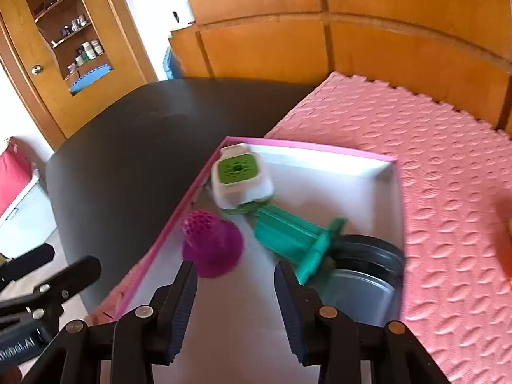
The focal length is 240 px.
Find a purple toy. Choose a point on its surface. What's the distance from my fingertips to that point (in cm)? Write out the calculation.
Where the fingertips would meet: pixel (237, 268), depth ≈ 12.9 cm
Purple toy: pixel (211, 248), depth ≈ 18.1 cm
Forward = object depth − fingertip depth = 18.1 − 12.9 = 5.2 cm
Right of the fingertips ≈ -2.0 cm
Down from the fingertips ≈ -0.1 cm
Straight-line distance = √(forward² + right² + down²) = √(5.2² + (-2.0)² + (-0.1)²) = 5.6 cm
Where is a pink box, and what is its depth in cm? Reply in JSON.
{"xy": [394, 203], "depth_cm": 18.1}
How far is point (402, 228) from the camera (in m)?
0.155
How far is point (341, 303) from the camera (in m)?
0.118
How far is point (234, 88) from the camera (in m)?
0.533
